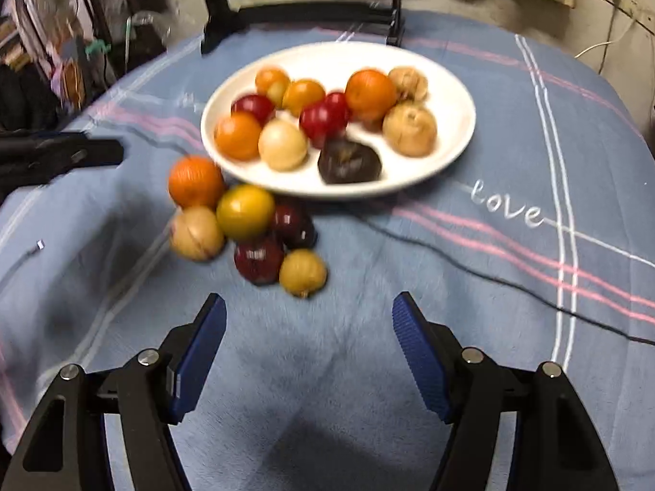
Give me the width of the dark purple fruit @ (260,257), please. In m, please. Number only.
0.031
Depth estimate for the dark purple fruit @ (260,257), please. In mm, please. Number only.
179
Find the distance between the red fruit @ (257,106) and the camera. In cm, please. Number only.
24.2
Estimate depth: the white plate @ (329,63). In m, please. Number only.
0.323
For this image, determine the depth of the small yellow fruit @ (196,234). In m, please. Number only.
0.189
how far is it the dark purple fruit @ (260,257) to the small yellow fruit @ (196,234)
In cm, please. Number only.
5.0
